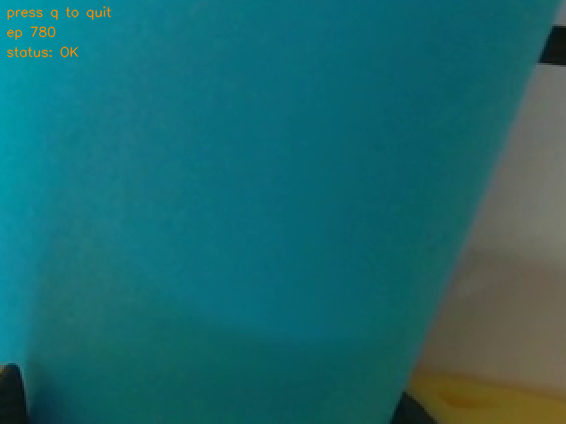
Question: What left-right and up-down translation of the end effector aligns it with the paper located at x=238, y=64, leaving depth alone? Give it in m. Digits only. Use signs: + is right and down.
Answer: [+0.004, -0.047]

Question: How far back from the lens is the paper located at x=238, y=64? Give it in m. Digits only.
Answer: 0.073

